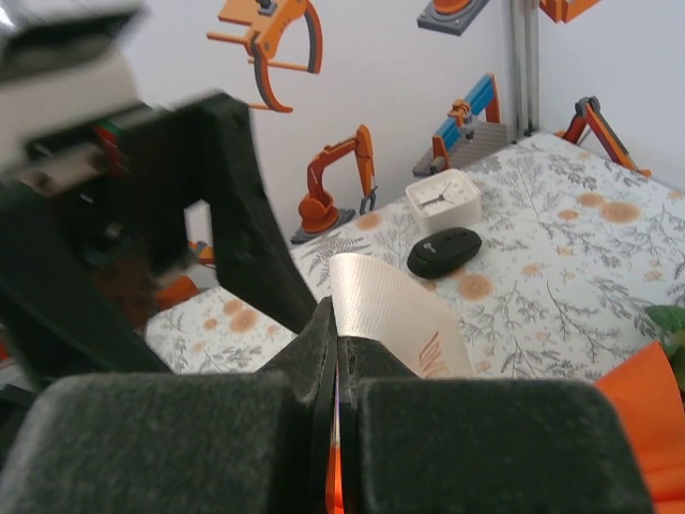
Check whether the distance from the camera to pixel (88,168) exceeds 0.4 meters.
A: No
B: Yes
=> A
Say the depth of pixel (344,382).
A: 0.077 meters
B: 0.264 meters
C: 0.116 meters
D: 0.175 meters
=> A
Is it pixel (547,109) or pixel (142,297) that's farther from the camera?
A: pixel (547,109)
B: pixel (142,297)
=> A
I need to know: is pixel (446,162) over 1.6 meters from the camera?
A: Yes
B: No
=> B
depth from camera for pixel (529,195)
A: 0.909 meters
B: 0.584 meters
=> B
Estimate depth: pixel (124,285).
A: 0.307 meters
B: 0.180 meters
=> B
